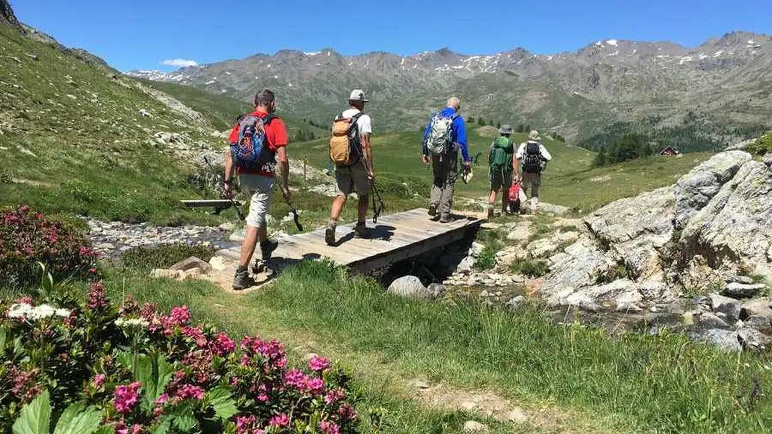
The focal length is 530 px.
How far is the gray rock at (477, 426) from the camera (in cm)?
433.2
